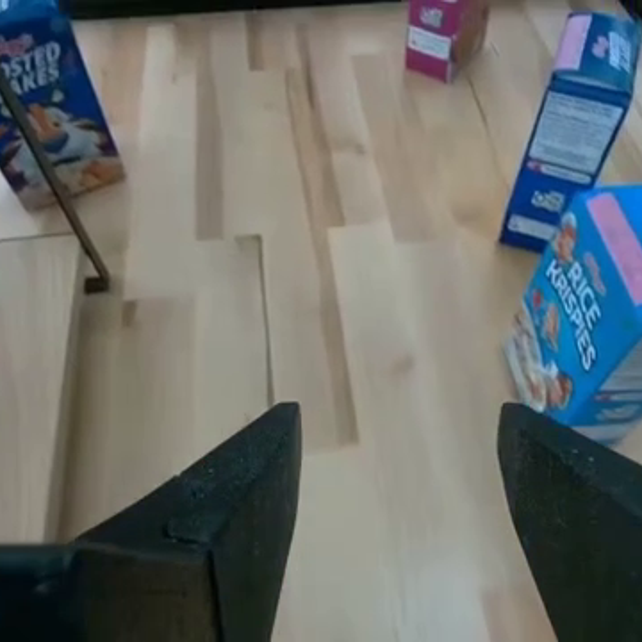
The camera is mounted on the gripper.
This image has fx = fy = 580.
Which side of the fingers is the blue cereal box near (626, 314) on, and how far over?
[1] 0.093 m to the left
[2] 0.093 m to the right
2

With depth held fixed, what translation aligns the gripper with the pink Raisin Bran cereal box near (448, 38)?
[1] 0.066 m to the right and 0.114 m down
[2] 0.066 m to the right and 0.114 m up
[3] 0.066 m to the left and 0.114 m up
[4] 0.066 m to the left and 0.114 m down
2

